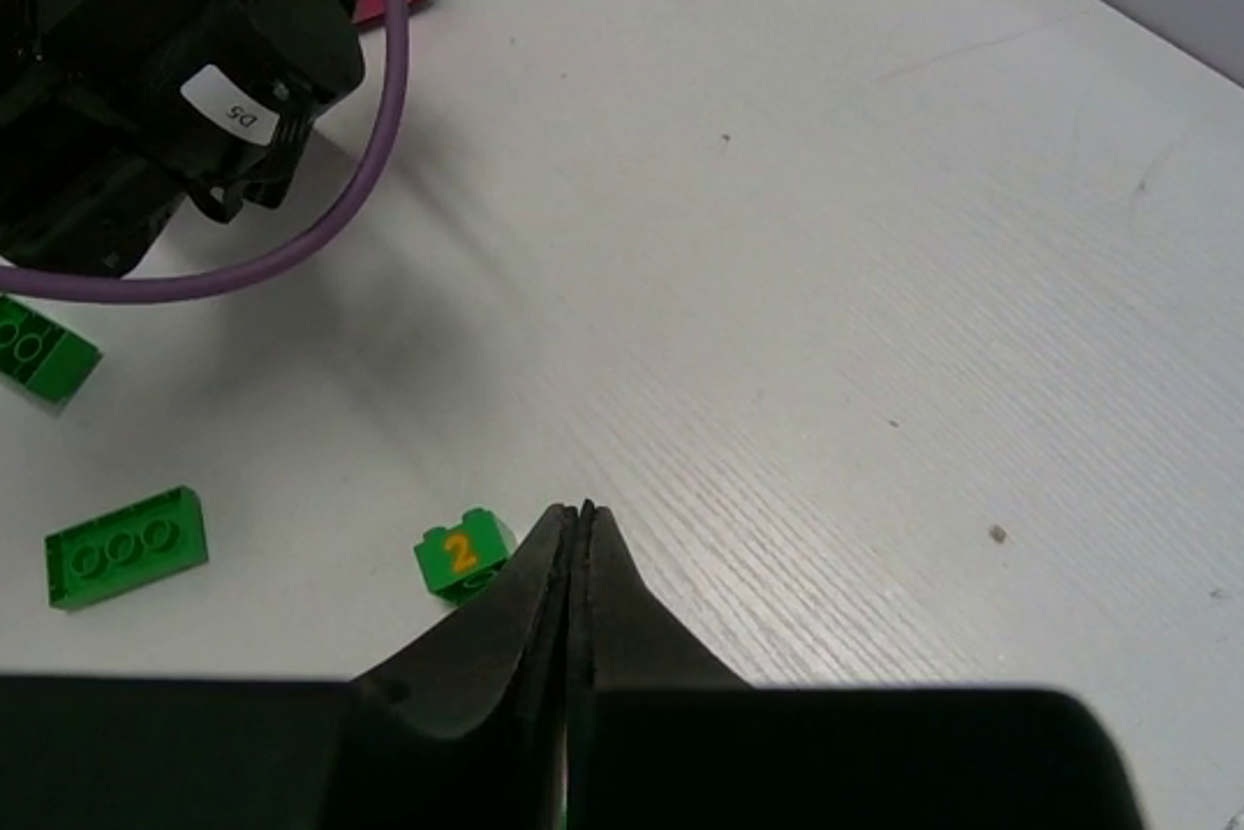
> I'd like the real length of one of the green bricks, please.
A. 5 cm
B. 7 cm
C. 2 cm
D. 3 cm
B
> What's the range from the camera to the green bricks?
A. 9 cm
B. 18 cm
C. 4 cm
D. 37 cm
D
